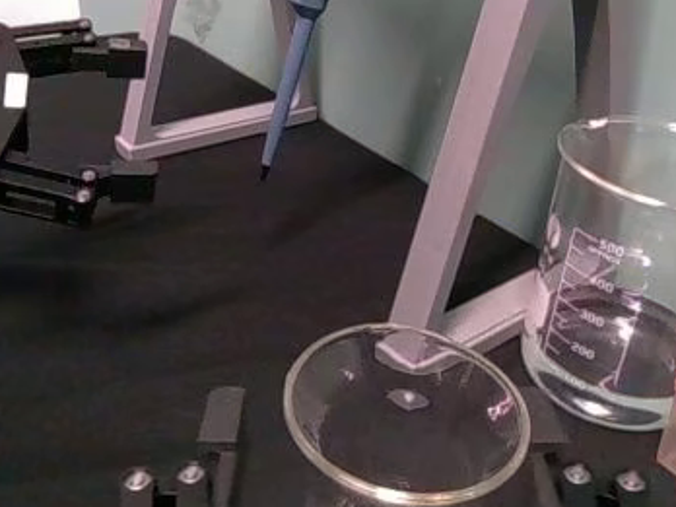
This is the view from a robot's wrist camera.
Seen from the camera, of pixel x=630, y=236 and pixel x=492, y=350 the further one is pixel x=492, y=350.
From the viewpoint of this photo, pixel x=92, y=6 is 0.978 meters away.
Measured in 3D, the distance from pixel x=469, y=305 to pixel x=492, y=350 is 0.025 meters.
